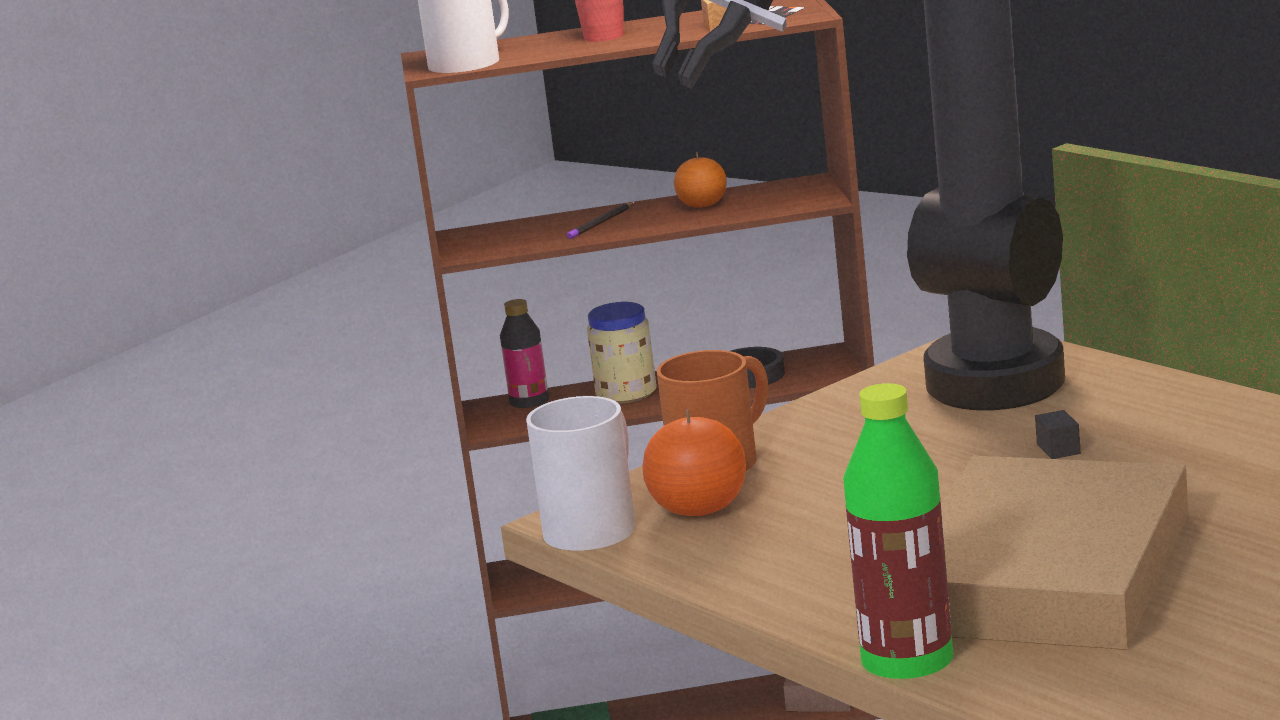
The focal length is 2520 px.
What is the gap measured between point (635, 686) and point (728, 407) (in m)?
1.709

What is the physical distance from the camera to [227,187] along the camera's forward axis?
5.509 m

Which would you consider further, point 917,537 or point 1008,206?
point 1008,206

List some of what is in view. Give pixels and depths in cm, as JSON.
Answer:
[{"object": "mug", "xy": [582, 472], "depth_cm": 187.9}]

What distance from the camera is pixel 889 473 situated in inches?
63.17

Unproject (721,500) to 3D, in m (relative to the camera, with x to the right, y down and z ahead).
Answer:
(0.062, 0.106, 1.910)

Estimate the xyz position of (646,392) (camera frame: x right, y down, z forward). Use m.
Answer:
(0.009, 0.043, 3.325)

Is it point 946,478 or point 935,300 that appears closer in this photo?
point 946,478

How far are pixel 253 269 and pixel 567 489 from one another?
381.3 cm

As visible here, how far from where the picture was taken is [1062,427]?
6.396 ft

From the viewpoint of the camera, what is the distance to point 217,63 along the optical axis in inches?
214.25

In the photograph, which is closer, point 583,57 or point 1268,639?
point 1268,639

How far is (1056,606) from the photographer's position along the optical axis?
165.7 cm

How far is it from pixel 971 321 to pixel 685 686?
164.1cm

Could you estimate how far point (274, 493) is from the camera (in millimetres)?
4490

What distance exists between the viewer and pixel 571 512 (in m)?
1.891

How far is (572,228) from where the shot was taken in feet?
10.700

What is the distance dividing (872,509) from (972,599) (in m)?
0.118
